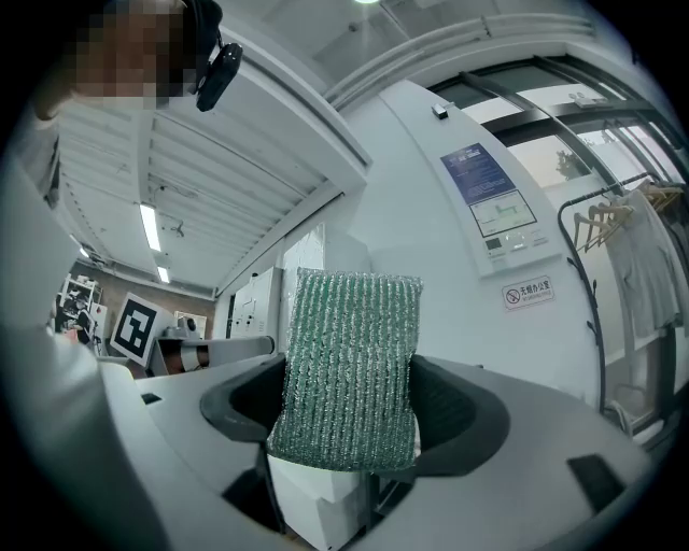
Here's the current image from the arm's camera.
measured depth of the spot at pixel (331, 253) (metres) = 0.75
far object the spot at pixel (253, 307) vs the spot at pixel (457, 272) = spot at pixel (253, 307)
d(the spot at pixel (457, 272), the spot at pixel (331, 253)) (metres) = 0.63
